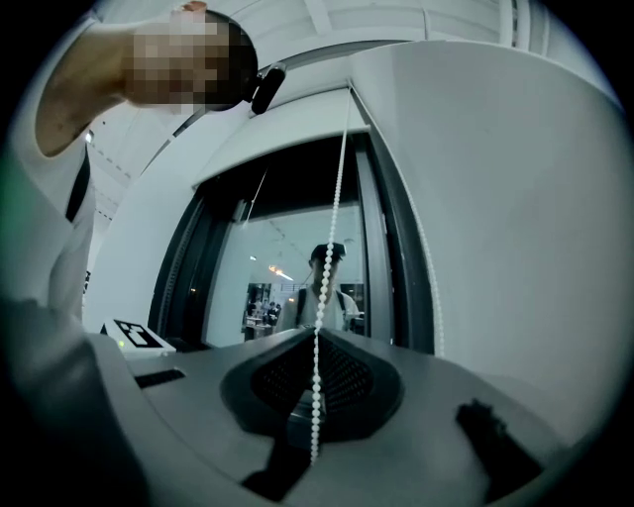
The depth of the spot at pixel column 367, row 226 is 28.1 cm.
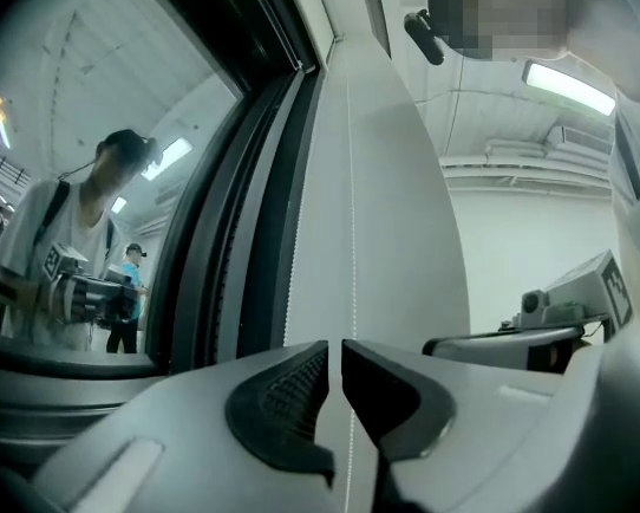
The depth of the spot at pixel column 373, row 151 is 26.3 cm.
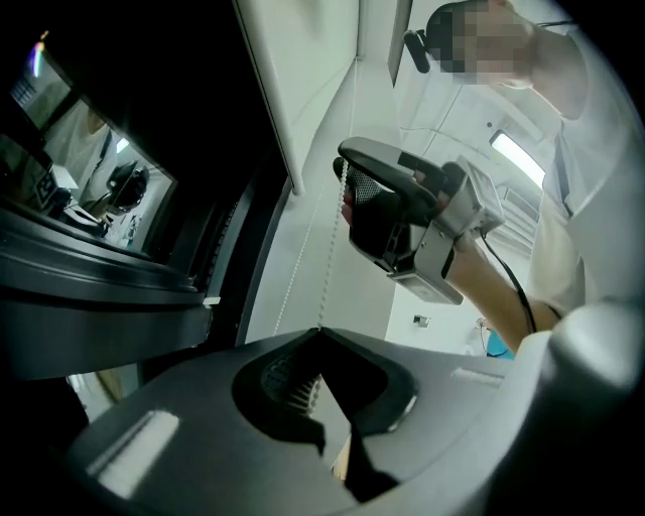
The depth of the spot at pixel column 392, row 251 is 15.2 cm.
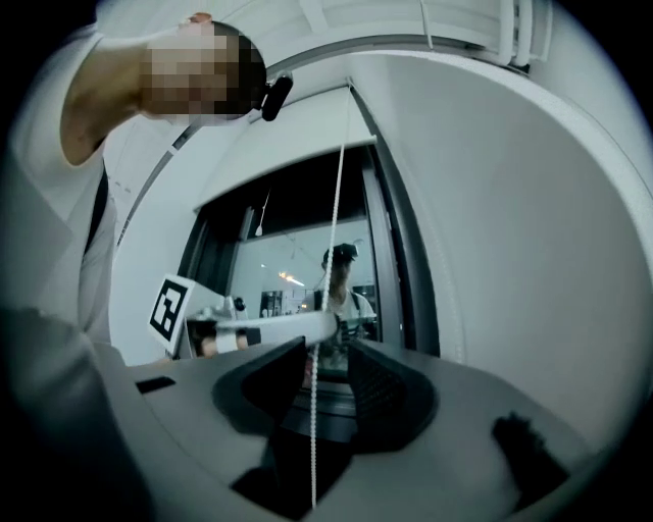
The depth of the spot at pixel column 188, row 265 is 46.9 cm.
